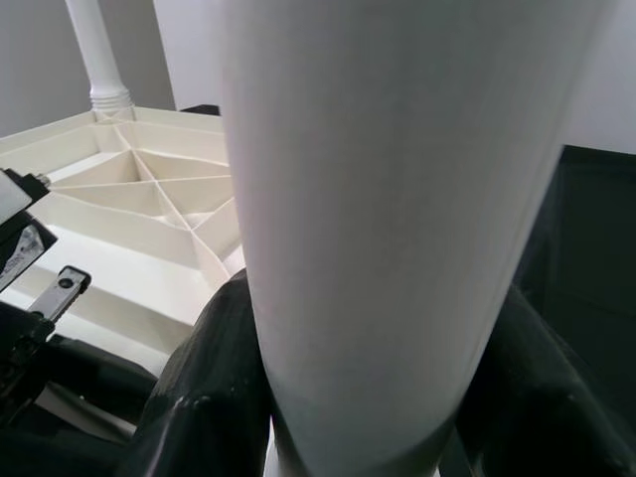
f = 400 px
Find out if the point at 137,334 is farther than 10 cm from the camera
yes
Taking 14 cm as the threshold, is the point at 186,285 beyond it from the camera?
yes
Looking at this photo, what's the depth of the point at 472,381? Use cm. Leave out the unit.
6.2
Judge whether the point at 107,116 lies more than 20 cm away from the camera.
yes
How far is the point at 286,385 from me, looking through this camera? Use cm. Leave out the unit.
5.9
